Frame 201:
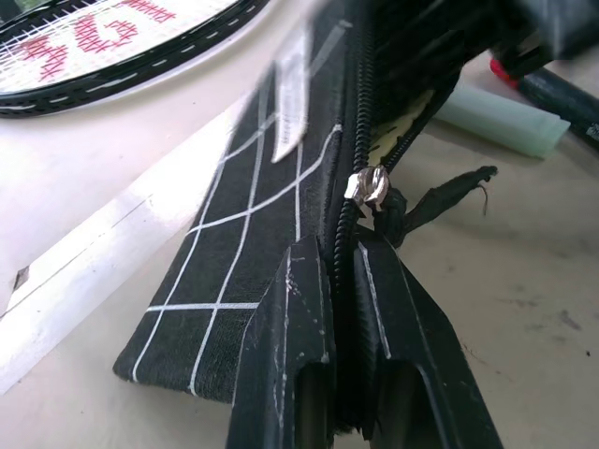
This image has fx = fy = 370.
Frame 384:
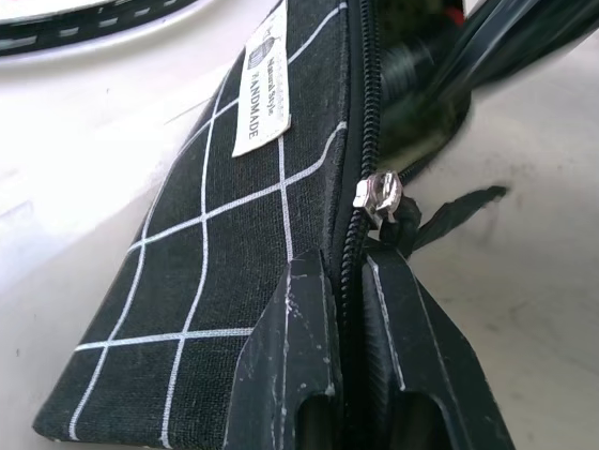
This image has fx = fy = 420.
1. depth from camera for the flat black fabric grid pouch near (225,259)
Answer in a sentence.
I'd estimate 124mm.
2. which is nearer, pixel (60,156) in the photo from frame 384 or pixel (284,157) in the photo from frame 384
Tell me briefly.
Pixel (284,157) in the photo from frame 384, I think.
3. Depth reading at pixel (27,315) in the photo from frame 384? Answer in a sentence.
Pixel (27,315) in the photo from frame 384 sits about 160mm away.
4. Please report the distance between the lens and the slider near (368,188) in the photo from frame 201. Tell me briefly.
Roughly 84mm from the viewpoint.
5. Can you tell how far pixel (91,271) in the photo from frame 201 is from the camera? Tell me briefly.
Close to 196mm.
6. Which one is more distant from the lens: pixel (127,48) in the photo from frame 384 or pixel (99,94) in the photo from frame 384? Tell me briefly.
Pixel (127,48) in the photo from frame 384, I'd say.
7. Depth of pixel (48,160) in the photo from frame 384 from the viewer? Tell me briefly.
Roughly 223mm.
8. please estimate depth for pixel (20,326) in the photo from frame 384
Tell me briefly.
Close to 157mm.
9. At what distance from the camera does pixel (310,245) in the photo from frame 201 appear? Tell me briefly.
Close to 79mm.
